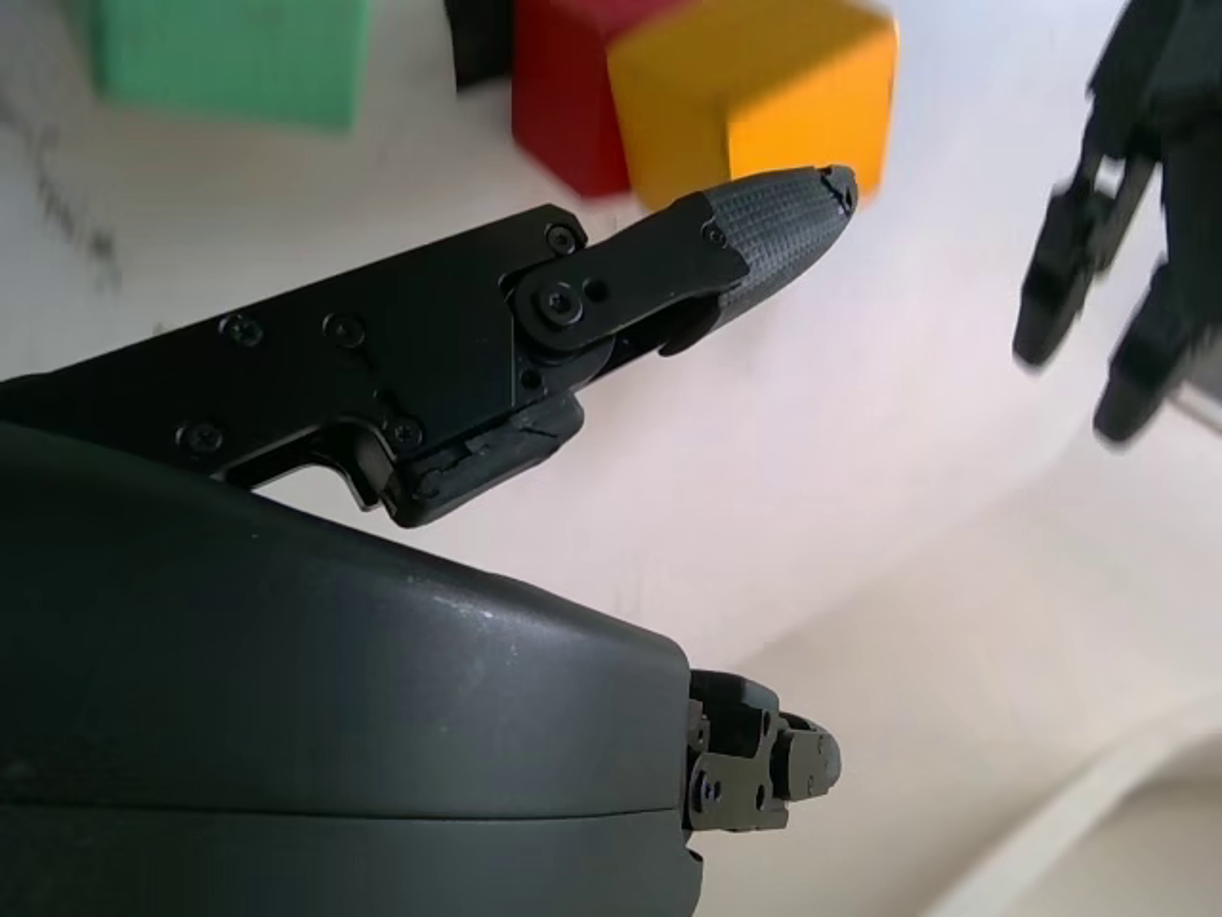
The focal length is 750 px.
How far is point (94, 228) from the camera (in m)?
0.186
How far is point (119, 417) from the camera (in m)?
0.068
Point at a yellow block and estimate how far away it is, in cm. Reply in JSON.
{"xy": [732, 86], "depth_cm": 15.8}
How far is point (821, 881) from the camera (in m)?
0.803
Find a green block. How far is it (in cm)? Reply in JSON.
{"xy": [239, 58], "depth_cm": 13.8}
